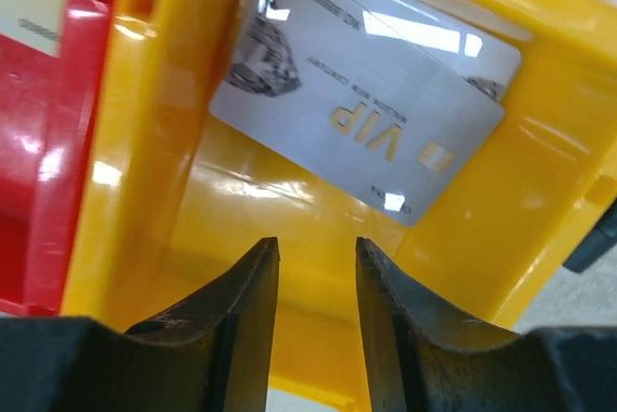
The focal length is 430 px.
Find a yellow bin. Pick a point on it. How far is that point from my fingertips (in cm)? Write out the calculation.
Where the fingertips would meet: pixel (316, 248), depth: about 14.9 cm
Yellow bin: pixel (592, 82), depth: about 10.7 cm
Ahead = object depth - fingertip depth = 10.7 - 14.9 = -4.2 cm
Right of the fingertips: about 7.0 cm
Down from the fingertips: about -4.7 cm
Total distance = sqrt(ahead^2 + right^2 + down^2) = sqrt((-4.2)^2 + 7.0^2 + (-4.7)^2) = 9.4 cm
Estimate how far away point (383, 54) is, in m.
0.14
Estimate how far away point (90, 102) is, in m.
0.09
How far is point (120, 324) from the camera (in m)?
0.14
